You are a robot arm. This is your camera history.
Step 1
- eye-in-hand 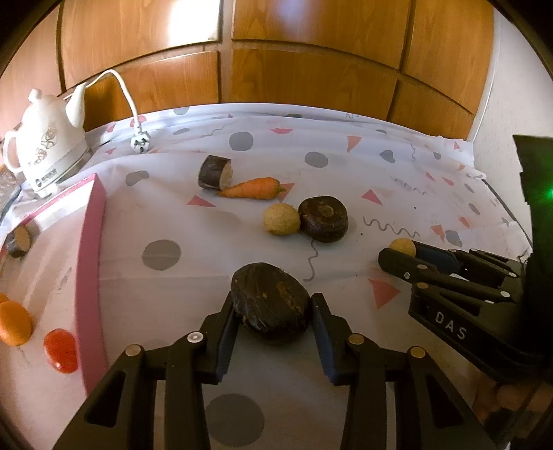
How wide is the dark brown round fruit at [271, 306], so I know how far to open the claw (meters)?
0.047 meters
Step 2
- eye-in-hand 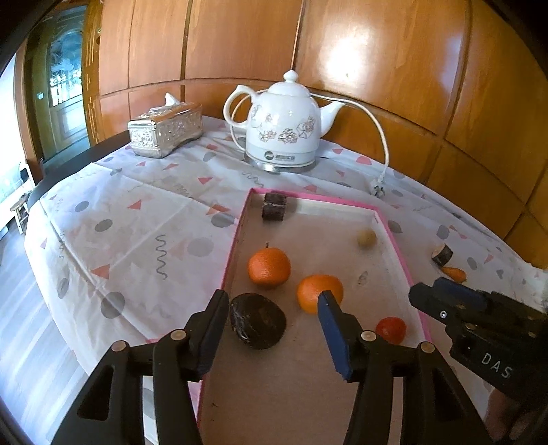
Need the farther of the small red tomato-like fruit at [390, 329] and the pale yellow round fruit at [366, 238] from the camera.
the pale yellow round fruit
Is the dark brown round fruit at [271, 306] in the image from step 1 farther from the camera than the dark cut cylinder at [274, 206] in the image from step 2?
no
